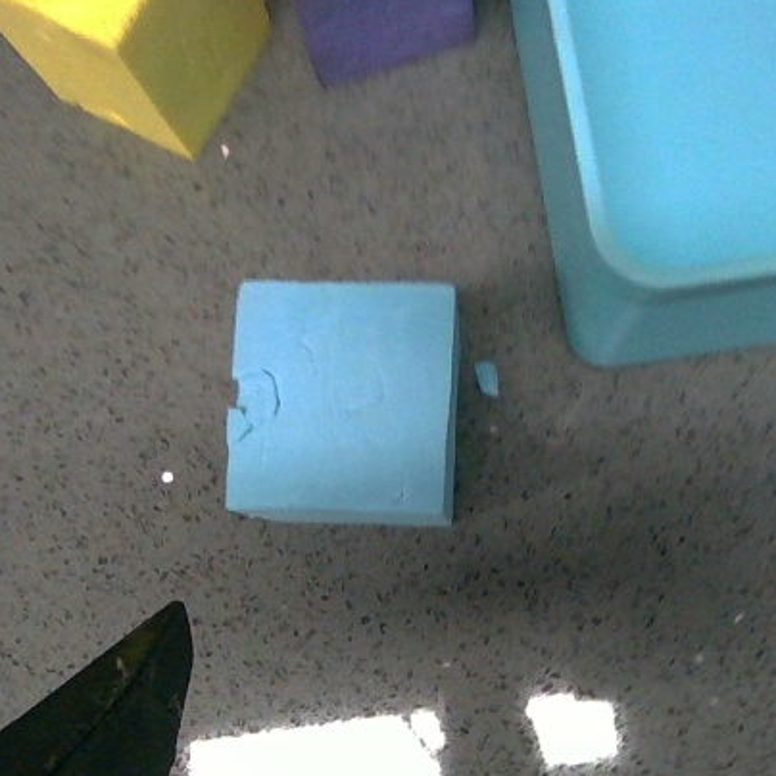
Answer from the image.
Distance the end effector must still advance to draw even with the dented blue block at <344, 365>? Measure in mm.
110

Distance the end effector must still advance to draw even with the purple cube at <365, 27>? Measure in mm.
211

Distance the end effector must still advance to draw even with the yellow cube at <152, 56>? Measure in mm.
181

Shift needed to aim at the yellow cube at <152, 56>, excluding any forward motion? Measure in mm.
92 left and 58 up

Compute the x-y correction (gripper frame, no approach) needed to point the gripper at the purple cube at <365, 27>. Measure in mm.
30 left and 65 up

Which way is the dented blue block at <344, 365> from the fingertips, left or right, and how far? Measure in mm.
31 left

